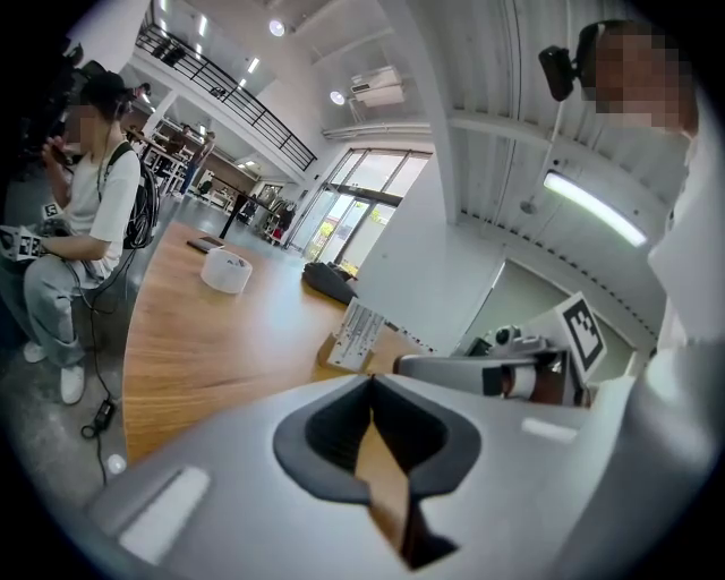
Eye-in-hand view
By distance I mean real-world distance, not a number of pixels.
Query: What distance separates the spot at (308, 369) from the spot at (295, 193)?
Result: 21.0 ft
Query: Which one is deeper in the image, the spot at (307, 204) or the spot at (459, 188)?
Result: The spot at (307, 204)
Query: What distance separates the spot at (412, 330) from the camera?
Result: 9.9 ft
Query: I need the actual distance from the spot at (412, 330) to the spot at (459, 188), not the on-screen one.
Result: 8.2 ft
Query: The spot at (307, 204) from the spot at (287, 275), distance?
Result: 16.5 ft
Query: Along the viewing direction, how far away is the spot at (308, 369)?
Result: 0.9 ft
